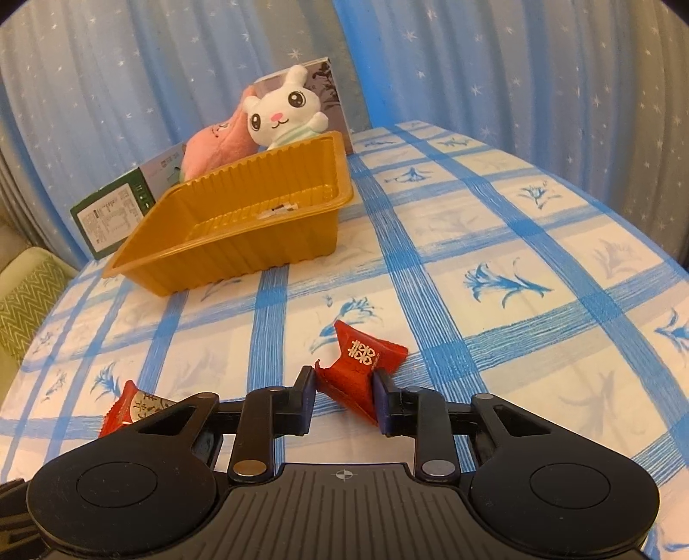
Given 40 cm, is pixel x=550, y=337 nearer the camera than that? Yep
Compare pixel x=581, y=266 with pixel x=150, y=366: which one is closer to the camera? Closer: pixel x=581, y=266
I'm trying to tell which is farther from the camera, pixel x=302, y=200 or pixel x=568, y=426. The more distant is pixel x=302, y=200.
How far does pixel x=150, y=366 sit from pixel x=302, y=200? That's roughly 27.0 cm.
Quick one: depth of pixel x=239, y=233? Maybe 25.0 cm.
